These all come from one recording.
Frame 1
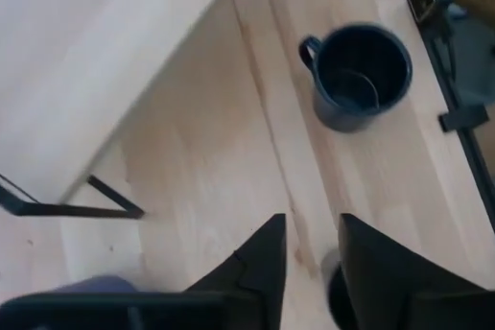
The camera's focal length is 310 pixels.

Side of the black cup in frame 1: right.
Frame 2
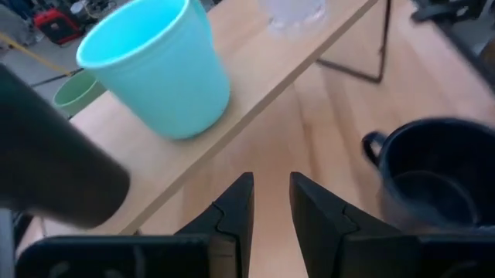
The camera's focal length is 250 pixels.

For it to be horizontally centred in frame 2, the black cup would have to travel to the left.
